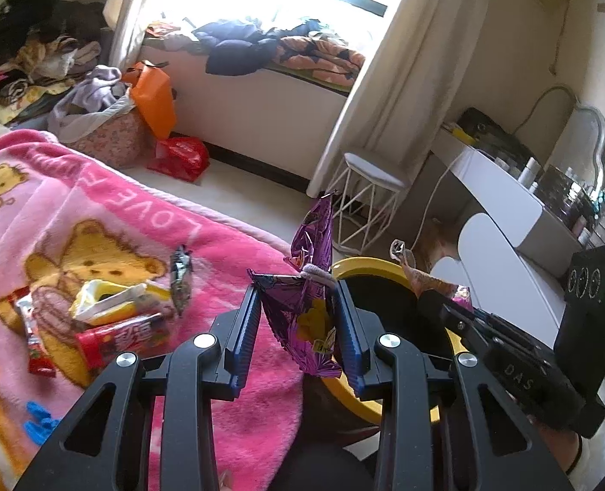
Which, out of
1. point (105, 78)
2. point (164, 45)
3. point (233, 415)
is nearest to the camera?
point (233, 415)

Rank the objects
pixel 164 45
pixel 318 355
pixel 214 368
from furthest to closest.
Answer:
pixel 164 45 > pixel 318 355 > pixel 214 368

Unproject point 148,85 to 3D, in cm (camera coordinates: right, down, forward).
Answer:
(-78.6, -81.0, 100.1)

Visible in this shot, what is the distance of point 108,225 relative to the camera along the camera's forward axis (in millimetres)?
285

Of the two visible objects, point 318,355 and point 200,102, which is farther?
point 200,102

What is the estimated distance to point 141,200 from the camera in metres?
0.345

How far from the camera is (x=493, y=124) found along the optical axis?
0.988m

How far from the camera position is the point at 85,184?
29.5 centimetres

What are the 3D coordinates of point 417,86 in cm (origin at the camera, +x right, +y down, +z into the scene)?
(58.3, -77.7, 104.4)

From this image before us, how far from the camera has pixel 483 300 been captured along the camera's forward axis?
23.13 inches

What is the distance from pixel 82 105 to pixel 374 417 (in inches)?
60.70

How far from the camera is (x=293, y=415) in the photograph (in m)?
0.236

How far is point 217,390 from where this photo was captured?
64 millimetres

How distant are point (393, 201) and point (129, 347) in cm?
116.9

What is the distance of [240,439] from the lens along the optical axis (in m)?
0.188

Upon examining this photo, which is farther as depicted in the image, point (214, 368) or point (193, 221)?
point (193, 221)

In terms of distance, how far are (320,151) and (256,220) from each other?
552mm

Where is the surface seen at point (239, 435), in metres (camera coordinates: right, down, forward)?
(-0.055, 0.175, 0.191)

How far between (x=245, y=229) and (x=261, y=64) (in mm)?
1179

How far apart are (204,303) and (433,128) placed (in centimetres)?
136.8

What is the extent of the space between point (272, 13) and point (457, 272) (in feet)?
6.804

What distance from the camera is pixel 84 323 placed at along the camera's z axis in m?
0.171

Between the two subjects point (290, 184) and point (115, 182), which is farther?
point (290, 184)
